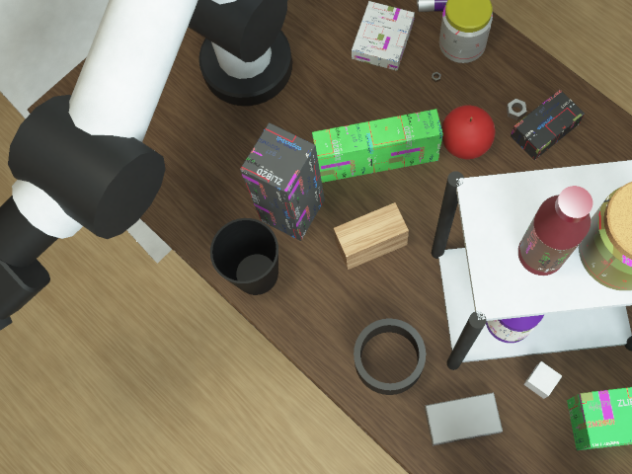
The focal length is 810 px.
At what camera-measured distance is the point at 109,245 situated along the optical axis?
2.039 metres

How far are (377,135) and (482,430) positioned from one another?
410 millimetres

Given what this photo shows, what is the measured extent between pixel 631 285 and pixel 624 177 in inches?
5.16

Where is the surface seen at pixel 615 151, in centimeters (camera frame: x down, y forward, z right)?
(-12.4, 116.5, 43.5)

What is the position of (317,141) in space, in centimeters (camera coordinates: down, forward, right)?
(-12.9, 110.3, 0.2)

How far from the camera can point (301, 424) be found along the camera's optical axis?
6.136ft

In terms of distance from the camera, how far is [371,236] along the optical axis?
1.083m

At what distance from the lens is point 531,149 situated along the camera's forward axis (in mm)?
1153

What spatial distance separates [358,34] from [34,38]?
0.464 meters

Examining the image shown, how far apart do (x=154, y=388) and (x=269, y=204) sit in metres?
0.992

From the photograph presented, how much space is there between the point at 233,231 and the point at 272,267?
0.081m

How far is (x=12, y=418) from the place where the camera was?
192.2cm

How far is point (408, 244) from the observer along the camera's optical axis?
114.4cm

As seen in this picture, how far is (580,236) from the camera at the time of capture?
731 millimetres

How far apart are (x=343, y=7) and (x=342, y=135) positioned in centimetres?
27.7

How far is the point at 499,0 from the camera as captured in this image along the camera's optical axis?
2.181 meters

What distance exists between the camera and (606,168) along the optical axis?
86.9 centimetres

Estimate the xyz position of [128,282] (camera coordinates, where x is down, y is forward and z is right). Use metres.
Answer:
(0.112, 2.005, -0.455)
